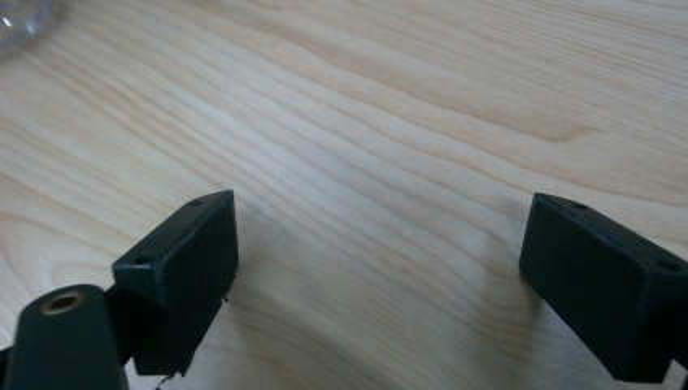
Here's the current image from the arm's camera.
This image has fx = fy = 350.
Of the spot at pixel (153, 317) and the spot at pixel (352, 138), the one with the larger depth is the spot at pixel (352, 138).
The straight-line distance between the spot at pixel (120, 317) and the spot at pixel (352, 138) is 3 inches.
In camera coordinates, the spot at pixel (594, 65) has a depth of 5 inches.
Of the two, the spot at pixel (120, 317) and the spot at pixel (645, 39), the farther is the spot at pixel (645, 39).
